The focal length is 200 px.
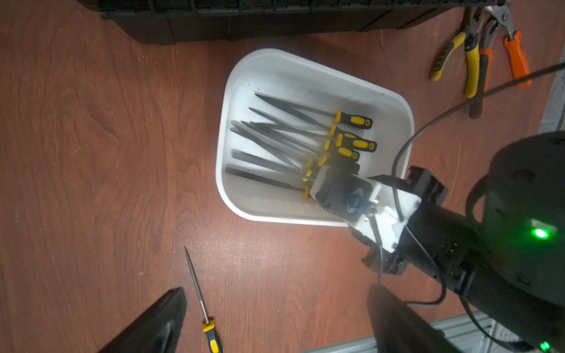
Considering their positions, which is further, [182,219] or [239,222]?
[239,222]

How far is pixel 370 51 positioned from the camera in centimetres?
29.6

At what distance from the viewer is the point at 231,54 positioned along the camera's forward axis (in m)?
0.241

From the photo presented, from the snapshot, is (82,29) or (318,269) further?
(318,269)

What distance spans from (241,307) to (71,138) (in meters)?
0.296

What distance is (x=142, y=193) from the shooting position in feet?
0.787

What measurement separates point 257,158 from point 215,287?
7.39 inches

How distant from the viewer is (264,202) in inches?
9.68

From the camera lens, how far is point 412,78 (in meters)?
0.329

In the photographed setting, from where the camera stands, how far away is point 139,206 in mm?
242

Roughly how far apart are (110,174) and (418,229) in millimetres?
326

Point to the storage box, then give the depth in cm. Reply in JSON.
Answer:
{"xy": [223, 122], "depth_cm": 19.2}

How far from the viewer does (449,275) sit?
161 millimetres

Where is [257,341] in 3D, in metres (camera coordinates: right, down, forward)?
(-0.034, 0.252, 0.333)

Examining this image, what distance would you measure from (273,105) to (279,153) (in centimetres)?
6.1

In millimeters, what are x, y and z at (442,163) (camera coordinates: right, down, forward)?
(323, -33, 390)

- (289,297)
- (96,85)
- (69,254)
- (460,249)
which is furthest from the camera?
(289,297)

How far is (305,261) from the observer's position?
33.2 cm
